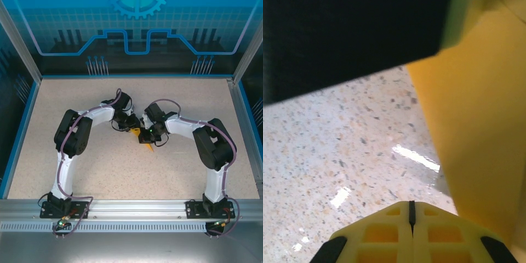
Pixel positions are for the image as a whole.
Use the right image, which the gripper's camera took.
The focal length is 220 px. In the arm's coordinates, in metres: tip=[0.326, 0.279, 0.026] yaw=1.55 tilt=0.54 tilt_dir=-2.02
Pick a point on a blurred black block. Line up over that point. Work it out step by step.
Blurred black block: at (338, 44)
Going straight down, the gripper lands at: (429, 194)
Offset right in the image ≈ 0.013 m (measured in the arm's xy plane; from this camera angle, the point appears left of the landing spot)
Offset up in the image ≈ 0.061 m
Image right, in the arm's axes = (cos(yaw), sin(yaw)) = (cos(1.55), sin(1.55)) = (0.021, 1.000)
Image up, in the arm's axes = (-sin(yaw), cos(yaw)) = (-1.000, 0.021)
Move = offset right * image right + offset up * image up = 0.013 * (0.021, 1.000) + 0.061 * (-1.000, 0.021) = (-0.061, 0.014) m
Goal = tip + move = (0.326, 0.279) + (-0.061, 0.014) = (0.265, 0.293) m
Distance to move = sqrt((-0.061)^2 + 0.014^2) = 0.063 m
Lined up to begin with (within 0.02 m)? 0.063 >= 0.02, so no
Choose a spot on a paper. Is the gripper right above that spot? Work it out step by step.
Paper: at (491, 121)
Going straight down, the gripper lands at: (429, 194)
Offset right in the image ≈ 0.027 m
Offset up in the image ≈ 0.040 m
Image right, in the arm's axes = (cos(yaw), sin(yaw)) = (cos(1.55), sin(1.55)) = (0.021, 1.000)
Image up, in the arm's axes = (-sin(yaw), cos(yaw)) = (-1.000, 0.021)
Move = offset right * image right + offset up * image up = 0.027 * (0.021, 1.000) + 0.040 * (-1.000, 0.021) = (-0.039, 0.028) m
Goal = tip + move = (0.326, 0.279) + (-0.039, 0.028) = (0.287, 0.307) m
Distance to move = sqrt((-0.039)^2 + 0.028^2) = 0.048 m
Lined up (within 0.02 m)? 0.048 >= 0.02, so no
